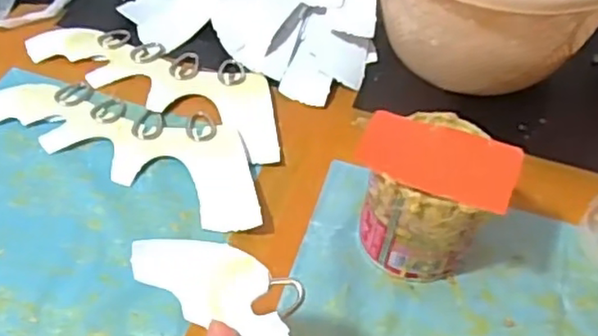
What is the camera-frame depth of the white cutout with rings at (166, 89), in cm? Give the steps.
Edges: (26, 40), (280, 158)
True size across the view ≈ 21.1 cm
Size in pixels = √((280 − 26)² + (158 − 40)²) = 280 px
Focal length ≈ 630 px
Depth = focal length × true size / size in pixels = 630 × 21.1 / 280 = 47.5 cm
